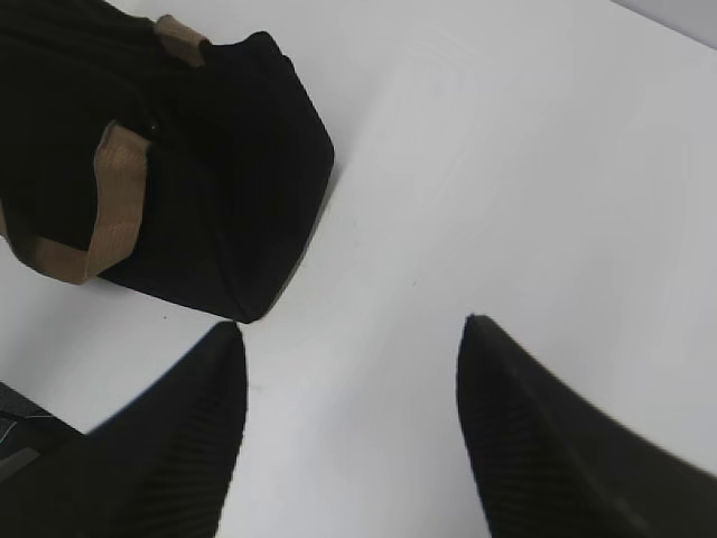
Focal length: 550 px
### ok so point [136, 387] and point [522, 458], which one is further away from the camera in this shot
point [136, 387]

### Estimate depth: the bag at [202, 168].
278 mm

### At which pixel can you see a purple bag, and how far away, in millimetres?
not in frame

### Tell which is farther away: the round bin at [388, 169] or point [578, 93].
no round bin in this image

